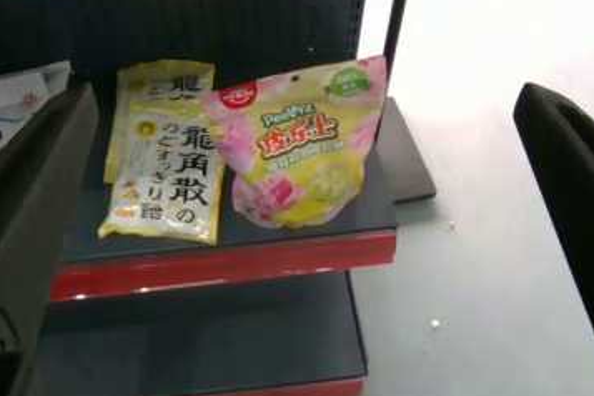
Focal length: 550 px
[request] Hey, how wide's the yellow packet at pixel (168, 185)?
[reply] 4.7 inches
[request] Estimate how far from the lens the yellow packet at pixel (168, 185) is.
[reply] 25.1 inches
